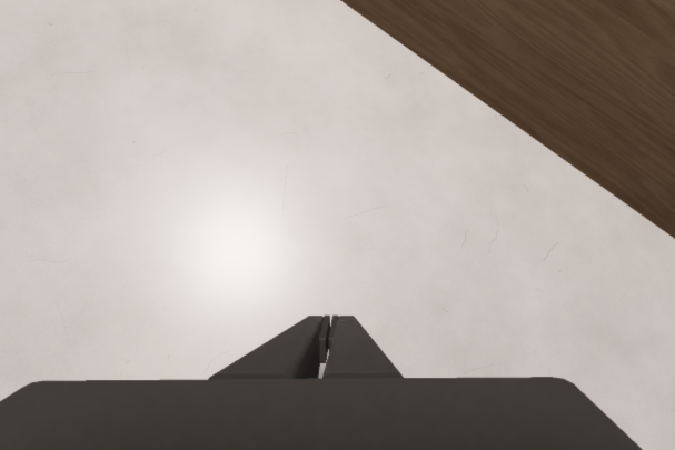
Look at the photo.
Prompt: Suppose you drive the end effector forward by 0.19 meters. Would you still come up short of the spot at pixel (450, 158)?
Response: no

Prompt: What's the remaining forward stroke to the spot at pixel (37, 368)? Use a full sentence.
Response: The approach-axis offset between the TCP and the spot at pixel (37, 368) is 0.020 meters.

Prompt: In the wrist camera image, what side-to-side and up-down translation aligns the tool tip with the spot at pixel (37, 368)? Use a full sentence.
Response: In the wrist camera view, aligning the jaws with the spot at pixel (37, 368) takes a move of 0.129 meters left and 0.026 meters down.

